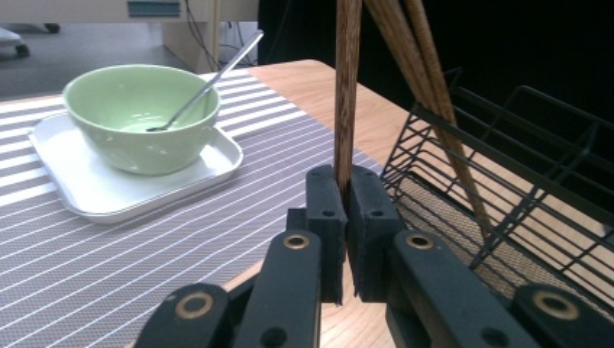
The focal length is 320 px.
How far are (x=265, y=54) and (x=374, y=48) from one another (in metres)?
0.600

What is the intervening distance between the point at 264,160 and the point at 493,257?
0.790 ft

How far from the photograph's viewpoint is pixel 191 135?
0.841ft

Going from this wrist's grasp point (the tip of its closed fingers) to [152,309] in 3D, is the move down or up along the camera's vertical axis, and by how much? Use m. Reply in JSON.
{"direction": "down", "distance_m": 0.080}

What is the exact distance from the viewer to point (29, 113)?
319 mm

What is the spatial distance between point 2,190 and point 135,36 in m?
2.039

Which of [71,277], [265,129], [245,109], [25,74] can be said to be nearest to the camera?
[71,277]

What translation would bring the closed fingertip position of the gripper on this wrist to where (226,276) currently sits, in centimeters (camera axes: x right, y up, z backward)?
(-6.9, -6.8, -11.8)

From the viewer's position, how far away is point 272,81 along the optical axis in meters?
0.501

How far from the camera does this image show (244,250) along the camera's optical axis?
0.826ft

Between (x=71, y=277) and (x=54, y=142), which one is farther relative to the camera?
(x=54, y=142)

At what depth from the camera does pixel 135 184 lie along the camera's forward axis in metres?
0.274

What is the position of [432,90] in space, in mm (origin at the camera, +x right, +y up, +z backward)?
(80, 54, -202)

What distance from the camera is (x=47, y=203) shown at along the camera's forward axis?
0.243m

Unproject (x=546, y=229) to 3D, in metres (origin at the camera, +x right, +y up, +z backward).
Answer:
(0.264, -0.062, -0.345)

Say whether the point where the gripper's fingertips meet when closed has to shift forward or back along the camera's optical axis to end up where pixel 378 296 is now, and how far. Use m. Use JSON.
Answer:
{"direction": "back", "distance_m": 0.032}

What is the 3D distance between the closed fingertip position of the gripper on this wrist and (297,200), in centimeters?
19.5

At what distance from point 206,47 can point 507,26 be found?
4.228 ft

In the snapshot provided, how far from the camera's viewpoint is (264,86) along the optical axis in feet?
1.576

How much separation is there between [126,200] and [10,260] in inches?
3.08

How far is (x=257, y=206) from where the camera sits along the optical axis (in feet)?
0.952

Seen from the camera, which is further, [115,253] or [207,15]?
[207,15]

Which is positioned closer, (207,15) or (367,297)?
(367,297)

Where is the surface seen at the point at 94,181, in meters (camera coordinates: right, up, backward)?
(-0.182, -0.007, -0.266)

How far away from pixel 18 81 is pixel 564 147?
182.3 centimetres

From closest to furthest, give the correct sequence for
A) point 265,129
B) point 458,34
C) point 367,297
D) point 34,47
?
point 367,297
point 265,129
point 458,34
point 34,47

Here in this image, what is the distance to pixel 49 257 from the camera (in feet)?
0.697
